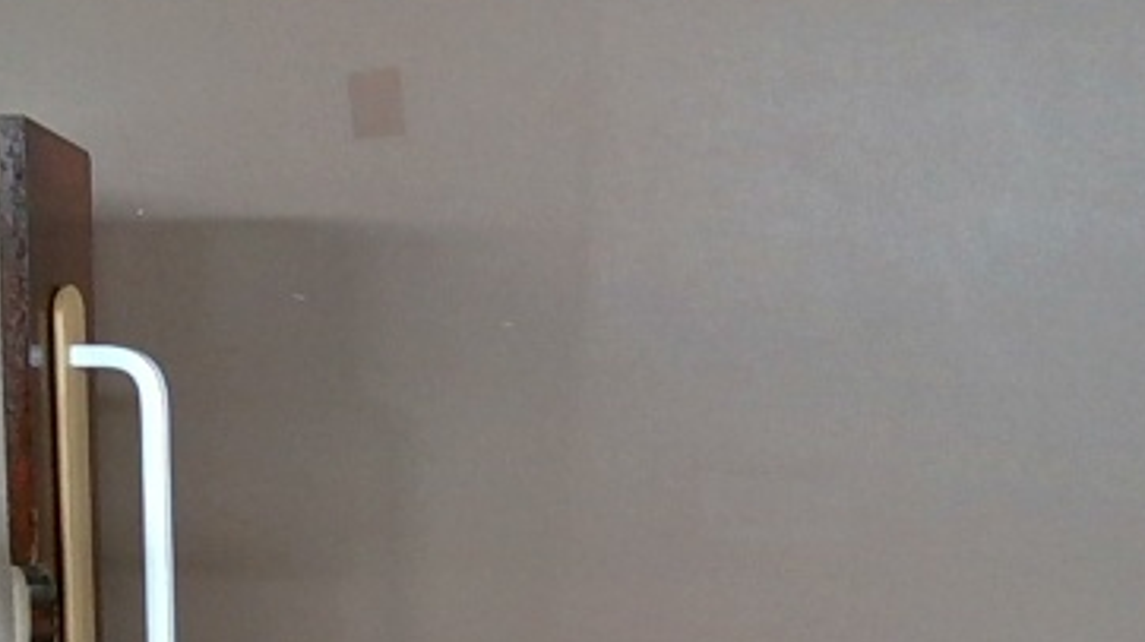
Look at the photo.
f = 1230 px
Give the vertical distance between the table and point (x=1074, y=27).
0 mm

